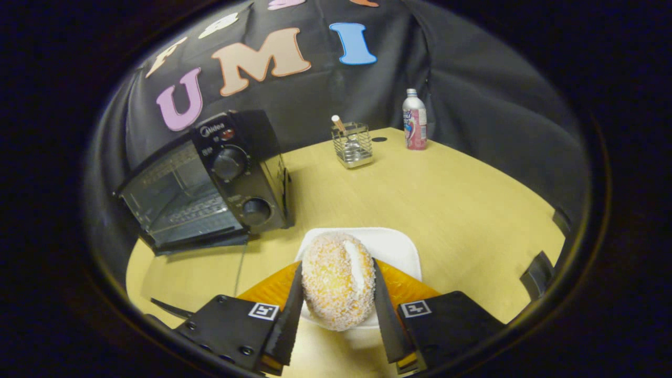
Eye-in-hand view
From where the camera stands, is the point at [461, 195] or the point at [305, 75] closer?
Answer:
point at [461, 195]
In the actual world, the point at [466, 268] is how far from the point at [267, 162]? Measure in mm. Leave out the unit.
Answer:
291
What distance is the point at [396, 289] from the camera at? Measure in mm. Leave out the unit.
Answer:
87
